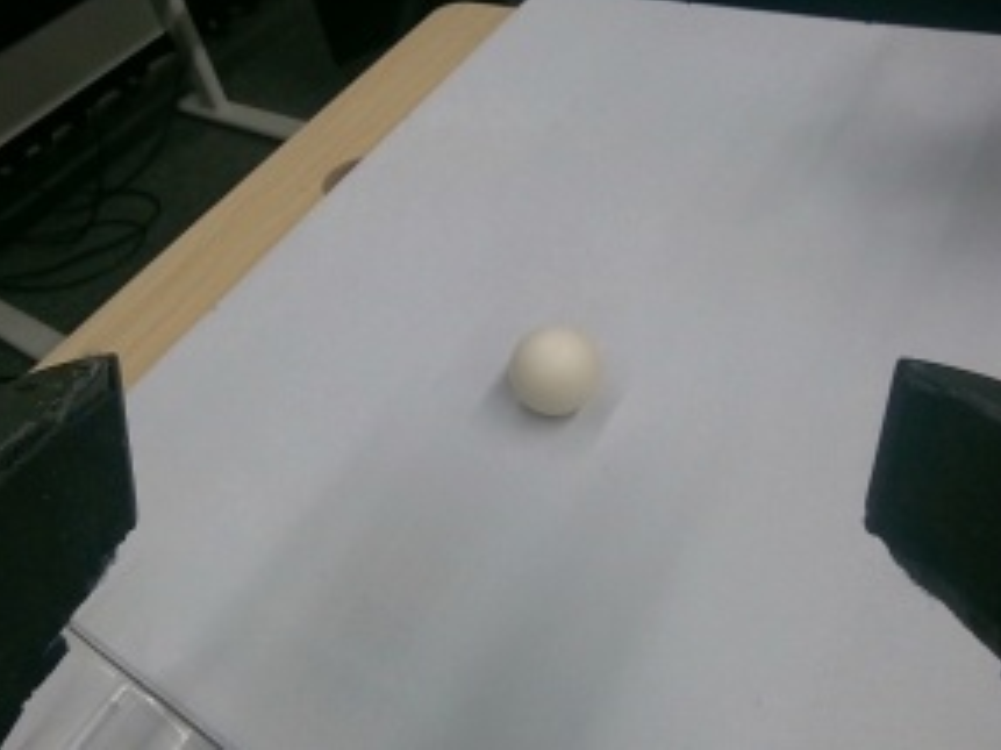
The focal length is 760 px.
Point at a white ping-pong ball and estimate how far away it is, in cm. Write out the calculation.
Pixel: (552, 361)
Edge pixels: (521, 402), (585, 338)
Size in the image = sqrt((585 - 521)^2 + (402 - 338)^2) = 91 px
Real size: about 4.0 cm
Depth = focal length * real size / size in the image = 760 * 4.0 / 91 = 33.4 cm
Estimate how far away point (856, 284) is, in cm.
37.2
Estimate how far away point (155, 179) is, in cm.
184.3
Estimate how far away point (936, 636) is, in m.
0.265
